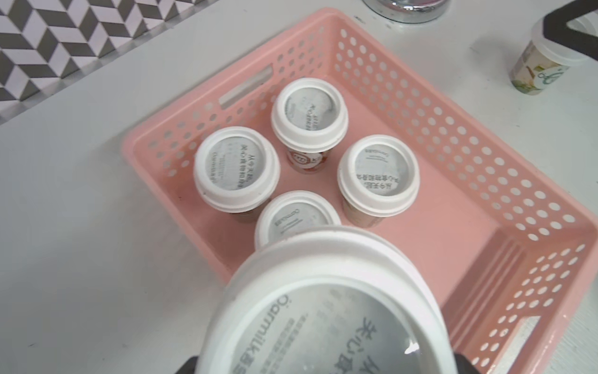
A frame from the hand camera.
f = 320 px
nearer of the yogurt cup at column 542, row 67 and pixel column 251, row 157	Pixel column 251, row 157.
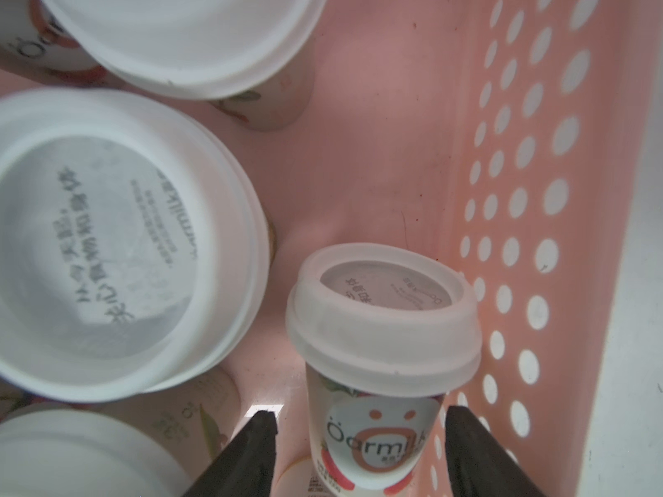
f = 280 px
nearer of pixel column 276, row 186 and pixel column 36, row 351	Pixel column 36, row 351.
